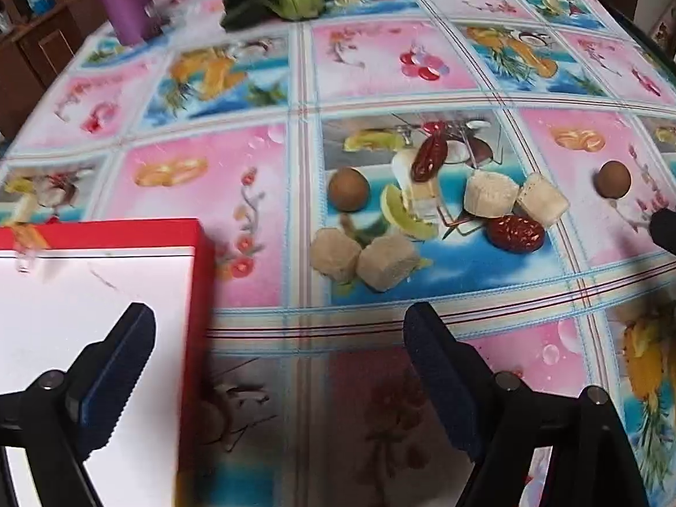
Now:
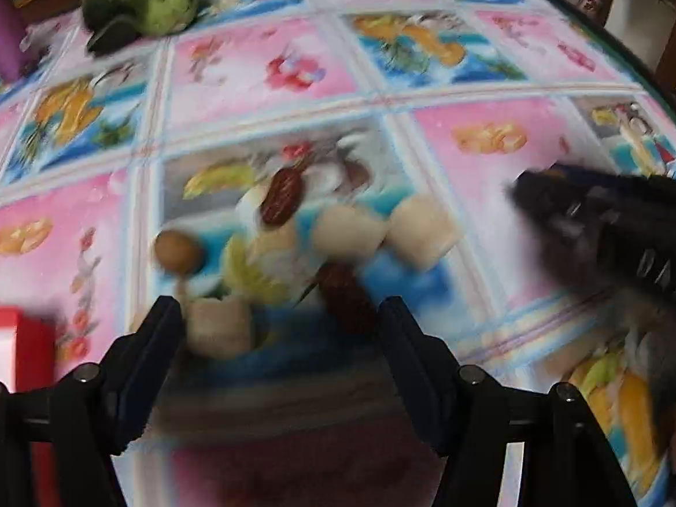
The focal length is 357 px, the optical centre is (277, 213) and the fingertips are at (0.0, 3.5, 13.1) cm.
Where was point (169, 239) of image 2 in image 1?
[346, 181]
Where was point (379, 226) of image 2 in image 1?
[516, 190]
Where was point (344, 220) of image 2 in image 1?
[497, 182]
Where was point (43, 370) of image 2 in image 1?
[206, 283]
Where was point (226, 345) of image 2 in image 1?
[401, 268]
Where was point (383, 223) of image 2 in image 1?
[519, 188]
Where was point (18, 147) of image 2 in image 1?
[156, 98]
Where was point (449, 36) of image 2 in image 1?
[544, 52]
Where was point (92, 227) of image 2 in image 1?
[254, 168]
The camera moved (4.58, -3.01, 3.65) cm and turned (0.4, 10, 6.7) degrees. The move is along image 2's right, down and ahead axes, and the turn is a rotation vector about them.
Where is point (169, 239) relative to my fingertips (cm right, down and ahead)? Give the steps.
Same point in image 1: (346, 181)
Lens distortion: small
Without the rotation = (346, 181) rotated by (-0.4, -10, -6.7) degrees = (279, 180)
Shift in x = 279 - 169 = 110 px
Pixels from centre = 279 - 277 = 2 px
Depth = (focal length · move right - pixels from centre · move ahead) / shift = (357 · 4.58 - 2 · 3.65) / 110 = (1635.06 - 7.3) / 110 = 1627.76 / 110 = 14.8 cm
Right of the camera ≈ -4.7 cm
Down from the camera ≈ 1.1 cm
Offset = (right, down, depth) - fingertips = (-4.7, 1.1, 14.8) - (0.0, 3.5, 13.1) = (-4.7, -2.4, 1.7) cm
Between the fingers? no
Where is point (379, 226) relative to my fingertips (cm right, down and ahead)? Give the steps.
Same point in image 1: (516, 190)
Lens distortion: too large to triangulate
Depth by eye ≈ 13.5 cm
Right of the camera = (x - centre x) · depth / focal length = (379 - 277) · 13.5 / 357 = 3.9 cm
Down from the camera = (y - centre y) · depth / focal length = (226 - 213) · 13.5 / 357 = 0.5 cm
Offset = (right, down, depth) - fingertips = (3.9, 0.5, 13.5) - (0.0, 3.5, 13.1) = (3.9, -3.0, 0.4) cm
Between the fingers? no
